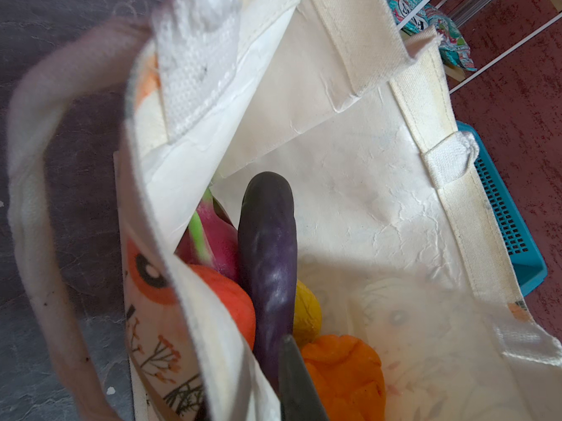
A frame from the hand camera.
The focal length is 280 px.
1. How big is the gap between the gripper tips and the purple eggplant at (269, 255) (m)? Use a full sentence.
From the end effector fingertips to the purple eggplant at (269, 255) it is 0.126 m.
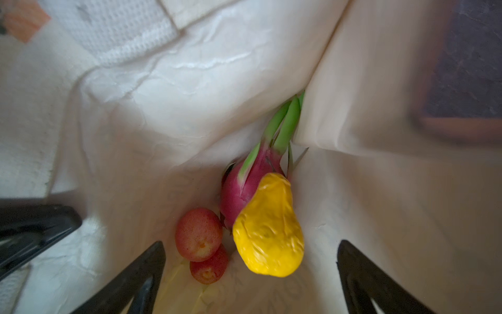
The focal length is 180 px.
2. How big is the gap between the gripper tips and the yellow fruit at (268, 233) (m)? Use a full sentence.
From the end effector fingertips to the yellow fruit at (268, 233) it is 0.058 m.
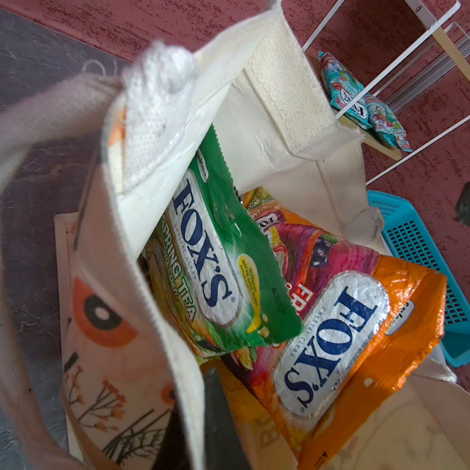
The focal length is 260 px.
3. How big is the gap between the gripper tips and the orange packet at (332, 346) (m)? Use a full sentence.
From the end effector fingertips to the orange packet at (332, 346) it is 0.108 m.
